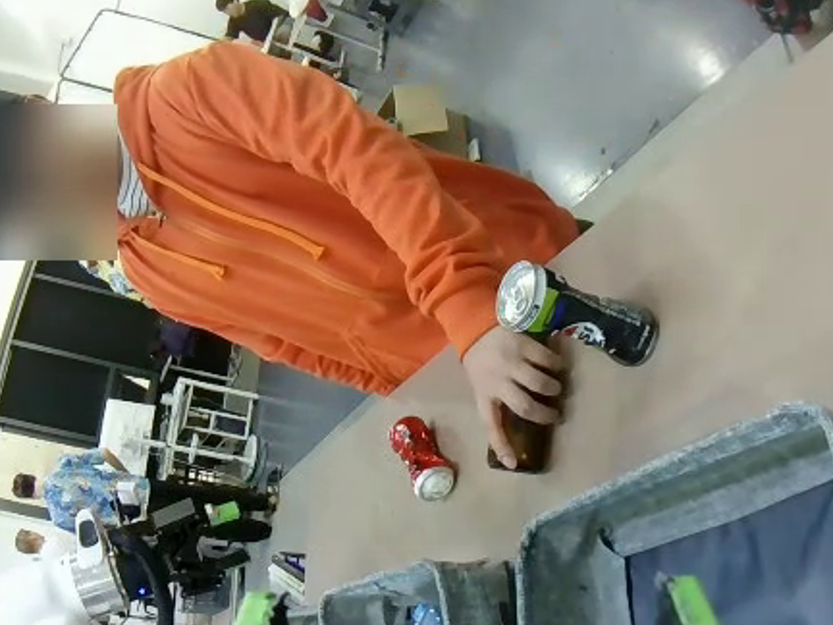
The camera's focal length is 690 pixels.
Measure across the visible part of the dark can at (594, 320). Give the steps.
Physical size ≈ 14.0 cm
Edges: (500, 289), (656, 341)
Size in the image = √((656 - 500)² + (341 - 289)²) = 164 px
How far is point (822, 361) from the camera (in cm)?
42.3
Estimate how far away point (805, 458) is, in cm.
40.2
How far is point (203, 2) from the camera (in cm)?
457.9
